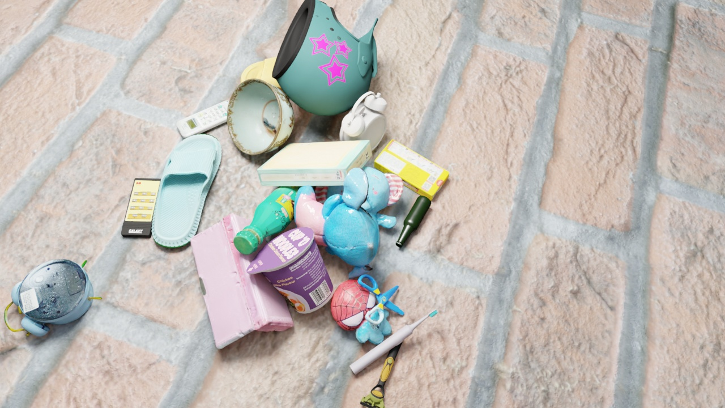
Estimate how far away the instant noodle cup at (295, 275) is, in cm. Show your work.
Edges: (263, 246), (330, 298)
Real size across the line of sight ≈ 15.4 cm
Apparent size = √((330 - 263)² + (298 - 246)²) = 85 px
Focal length ≈ 520 px
Depth = focal length · real size / apparent size = 520 · 15.4 / 85 = 94.2 cm
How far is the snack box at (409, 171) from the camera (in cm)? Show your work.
Edges: (381, 151), (441, 187)
Real size across the line of sight ≈ 15.4 cm
Apparent size = √((441 - 381)² + (187 - 151)²) = 70 px
Depth = focal length · real size / apparent size = 520 · 15.4 / 70 = 114.4 cm
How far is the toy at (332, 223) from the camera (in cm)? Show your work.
Edges: (310, 199), (357, 276)
Real size across the line of sight ≈ 16.8 cm
Apparent size = √((357 - 310)² + (276 - 199)²) = 90 px
Depth = focal length · real size / apparent size = 520 · 16.8 / 90 = 97.1 cm
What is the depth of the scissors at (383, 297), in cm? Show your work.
Edges: (358, 277), (403, 315)
Real size across the line of sight ≈ 10.8 cm
Apparent size = √((403 - 358)² + (315 - 277)²) = 59 px
Depth = focal length · real size / apparent size = 520 · 10.8 / 59 = 95.2 cm
